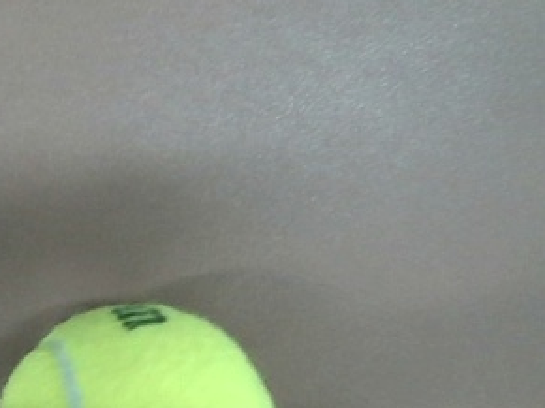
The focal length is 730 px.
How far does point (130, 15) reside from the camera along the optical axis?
7.56 inches

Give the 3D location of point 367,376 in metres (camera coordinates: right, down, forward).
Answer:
(0.026, 0.048, 0.207)

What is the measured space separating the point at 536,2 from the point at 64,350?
154 mm

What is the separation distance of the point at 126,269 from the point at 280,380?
0.053m

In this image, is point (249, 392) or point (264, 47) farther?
point (264, 47)

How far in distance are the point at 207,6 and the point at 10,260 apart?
3.43 inches

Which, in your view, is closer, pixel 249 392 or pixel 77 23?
pixel 249 392

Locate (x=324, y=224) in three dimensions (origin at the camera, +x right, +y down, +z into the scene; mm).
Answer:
(13, 6, 203)

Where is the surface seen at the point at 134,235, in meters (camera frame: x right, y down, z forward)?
(-0.038, 0.009, 0.195)

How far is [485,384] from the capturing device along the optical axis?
0.212 meters

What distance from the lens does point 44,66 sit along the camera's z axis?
189 millimetres

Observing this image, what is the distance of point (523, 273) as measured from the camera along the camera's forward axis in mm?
212

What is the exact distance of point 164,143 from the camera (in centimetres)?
19.5

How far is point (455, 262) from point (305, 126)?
0.056 m

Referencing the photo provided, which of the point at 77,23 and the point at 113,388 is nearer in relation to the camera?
the point at 113,388

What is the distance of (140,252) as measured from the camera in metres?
0.196

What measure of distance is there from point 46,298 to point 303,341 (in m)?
0.072

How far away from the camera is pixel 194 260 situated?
0.650 feet

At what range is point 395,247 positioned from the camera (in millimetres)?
206

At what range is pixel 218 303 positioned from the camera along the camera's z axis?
7.87 inches

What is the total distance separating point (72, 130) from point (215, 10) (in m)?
0.050
